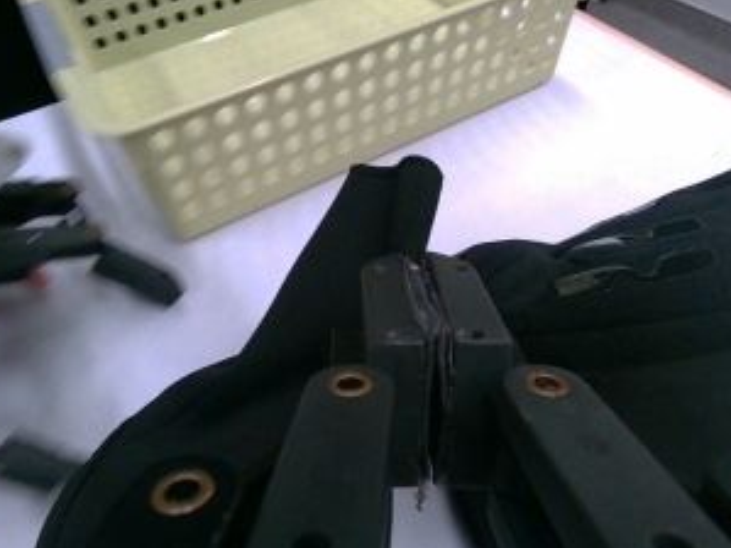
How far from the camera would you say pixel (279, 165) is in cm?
28.1 cm

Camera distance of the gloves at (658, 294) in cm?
23.2 cm

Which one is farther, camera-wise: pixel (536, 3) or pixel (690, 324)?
pixel (536, 3)

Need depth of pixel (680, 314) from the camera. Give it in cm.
22.8 cm

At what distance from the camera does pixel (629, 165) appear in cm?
31.1 cm

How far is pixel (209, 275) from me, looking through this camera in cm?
27.4 cm

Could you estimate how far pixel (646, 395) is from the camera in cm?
21.2 cm

